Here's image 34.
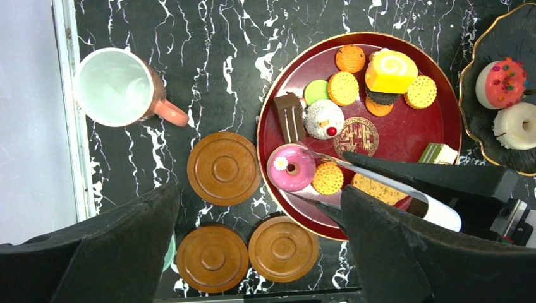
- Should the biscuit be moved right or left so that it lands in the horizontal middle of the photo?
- left
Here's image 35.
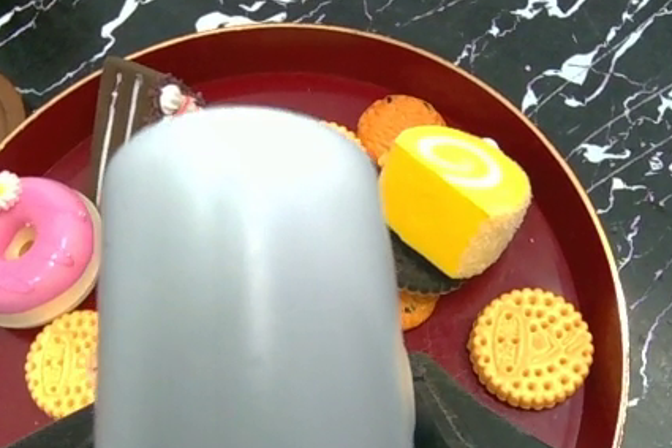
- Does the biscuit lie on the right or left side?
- right
